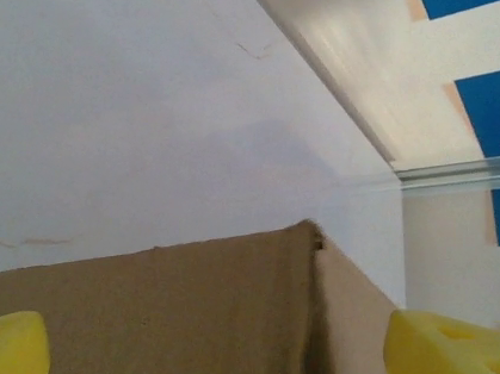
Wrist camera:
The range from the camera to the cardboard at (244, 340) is 4.0 inches.
